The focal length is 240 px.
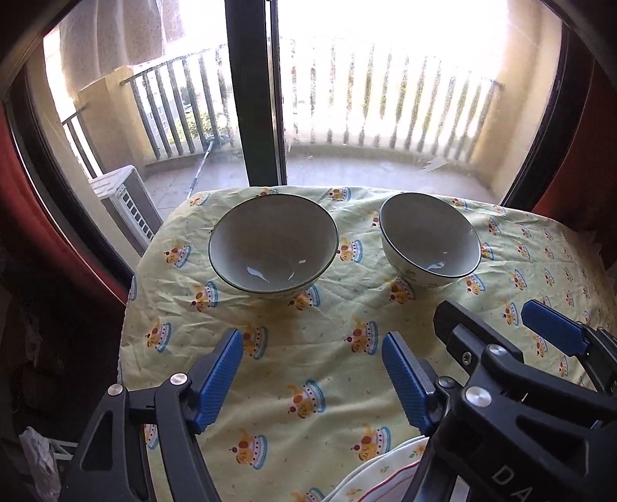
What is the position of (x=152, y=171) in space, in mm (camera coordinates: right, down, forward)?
(-1500, -932, 1745)

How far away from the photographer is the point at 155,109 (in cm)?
139.3

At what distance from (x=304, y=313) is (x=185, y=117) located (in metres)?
2.145

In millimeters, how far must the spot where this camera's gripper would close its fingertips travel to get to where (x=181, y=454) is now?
96

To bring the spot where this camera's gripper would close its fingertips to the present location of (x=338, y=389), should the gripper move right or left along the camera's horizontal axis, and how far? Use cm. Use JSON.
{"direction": "right", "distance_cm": 2.7}

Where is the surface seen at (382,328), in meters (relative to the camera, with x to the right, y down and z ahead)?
(0.077, 0.063, 0.243)

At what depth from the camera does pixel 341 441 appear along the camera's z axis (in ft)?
0.581

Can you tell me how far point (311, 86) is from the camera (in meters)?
0.390

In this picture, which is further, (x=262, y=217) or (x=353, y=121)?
(x=353, y=121)

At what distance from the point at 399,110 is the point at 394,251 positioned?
6.276 feet

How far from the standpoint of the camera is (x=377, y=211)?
34.1 cm

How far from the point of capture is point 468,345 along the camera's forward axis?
7.4 centimetres

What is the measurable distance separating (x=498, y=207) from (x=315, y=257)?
0.428 metres

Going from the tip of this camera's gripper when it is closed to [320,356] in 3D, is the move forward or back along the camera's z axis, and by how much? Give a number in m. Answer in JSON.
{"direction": "forward", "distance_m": 0.096}

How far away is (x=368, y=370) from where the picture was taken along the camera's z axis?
219 millimetres

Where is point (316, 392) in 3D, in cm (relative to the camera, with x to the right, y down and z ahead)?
(0.6, 11.6, 20.3)

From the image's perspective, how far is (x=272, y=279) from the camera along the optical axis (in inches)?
9.99

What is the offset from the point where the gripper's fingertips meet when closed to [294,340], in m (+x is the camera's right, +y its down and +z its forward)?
(-0.017, 0.037, 0.104)

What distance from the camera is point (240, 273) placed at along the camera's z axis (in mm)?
230

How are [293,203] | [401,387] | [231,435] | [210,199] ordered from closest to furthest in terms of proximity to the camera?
[401,387]
[231,435]
[293,203]
[210,199]

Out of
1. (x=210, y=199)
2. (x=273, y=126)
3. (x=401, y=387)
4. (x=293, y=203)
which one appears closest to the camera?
(x=401, y=387)

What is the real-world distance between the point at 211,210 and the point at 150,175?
208.0cm

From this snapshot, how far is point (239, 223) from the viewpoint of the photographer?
0.247m

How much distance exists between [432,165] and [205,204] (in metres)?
2.095

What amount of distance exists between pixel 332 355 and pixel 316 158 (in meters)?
1.847

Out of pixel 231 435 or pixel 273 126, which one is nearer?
pixel 231 435

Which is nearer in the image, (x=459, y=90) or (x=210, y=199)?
(x=210, y=199)
